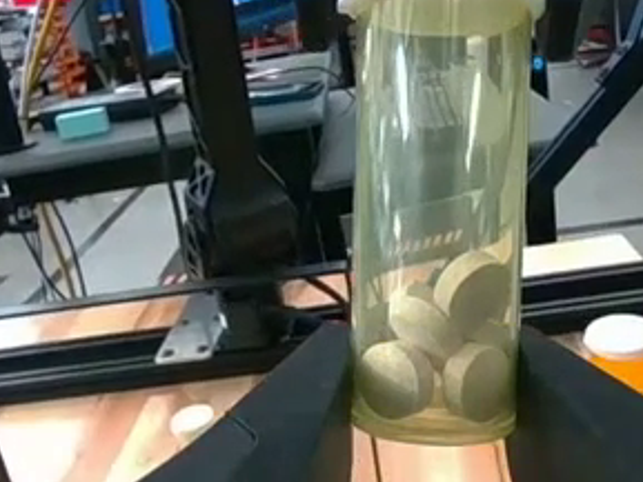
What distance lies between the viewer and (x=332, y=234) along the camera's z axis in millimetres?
909

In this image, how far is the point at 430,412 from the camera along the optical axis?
93 mm

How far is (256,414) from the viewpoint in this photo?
77 mm

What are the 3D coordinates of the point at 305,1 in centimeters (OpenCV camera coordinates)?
(-0.2, -3.4, 10.2)

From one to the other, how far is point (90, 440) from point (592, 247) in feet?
1.61

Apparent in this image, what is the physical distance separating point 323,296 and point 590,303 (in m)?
0.24

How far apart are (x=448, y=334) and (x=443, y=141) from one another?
0.083ft

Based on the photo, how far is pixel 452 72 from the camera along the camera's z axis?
93mm

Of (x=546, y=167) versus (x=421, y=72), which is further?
(x=546, y=167)

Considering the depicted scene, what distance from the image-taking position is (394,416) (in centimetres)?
9.5

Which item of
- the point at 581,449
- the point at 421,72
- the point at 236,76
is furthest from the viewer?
the point at 236,76

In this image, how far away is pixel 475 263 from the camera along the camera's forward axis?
0.308 feet

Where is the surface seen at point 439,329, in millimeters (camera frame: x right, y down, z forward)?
(15, 12, 94)

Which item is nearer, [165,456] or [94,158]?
[165,456]

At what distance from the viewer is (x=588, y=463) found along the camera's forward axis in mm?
71

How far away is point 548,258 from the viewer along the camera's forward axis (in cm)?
70.2

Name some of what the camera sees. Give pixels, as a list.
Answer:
- clear yellowish medicine bottle [439,189]

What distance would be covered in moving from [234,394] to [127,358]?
12.1 cm
